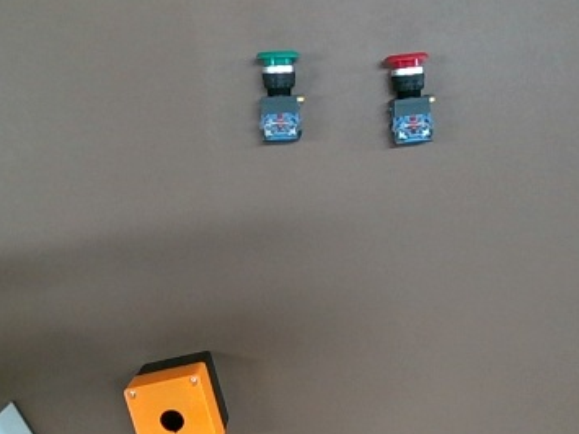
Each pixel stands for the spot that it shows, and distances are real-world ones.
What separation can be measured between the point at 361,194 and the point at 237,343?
0.19 meters

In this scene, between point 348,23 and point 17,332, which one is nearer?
point 348,23

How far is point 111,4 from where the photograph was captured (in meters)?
0.58

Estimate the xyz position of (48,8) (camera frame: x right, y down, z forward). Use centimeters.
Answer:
(-21.7, -18.7, 58.5)

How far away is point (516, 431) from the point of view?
0.62m

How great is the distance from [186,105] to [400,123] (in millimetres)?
196

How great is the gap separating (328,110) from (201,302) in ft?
0.73

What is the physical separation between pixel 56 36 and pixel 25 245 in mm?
200

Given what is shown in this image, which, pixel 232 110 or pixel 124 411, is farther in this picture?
pixel 124 411

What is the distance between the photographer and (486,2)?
56.3cm

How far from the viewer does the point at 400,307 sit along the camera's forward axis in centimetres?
61.1

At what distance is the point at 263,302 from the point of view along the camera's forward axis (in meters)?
0.62

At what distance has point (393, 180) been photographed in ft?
1.94

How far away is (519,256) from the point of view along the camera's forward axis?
0.60 meters

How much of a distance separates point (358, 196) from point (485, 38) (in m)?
0.18

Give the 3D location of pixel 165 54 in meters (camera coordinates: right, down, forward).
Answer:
(-0.112, -0.147, 0.586)

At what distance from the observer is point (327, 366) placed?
24.60 inches

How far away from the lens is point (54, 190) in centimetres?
61.2

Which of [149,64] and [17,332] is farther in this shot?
[17,332]

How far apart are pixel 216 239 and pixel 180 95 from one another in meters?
0.14

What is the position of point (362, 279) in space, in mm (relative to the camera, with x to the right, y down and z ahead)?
(72, 61, 609)
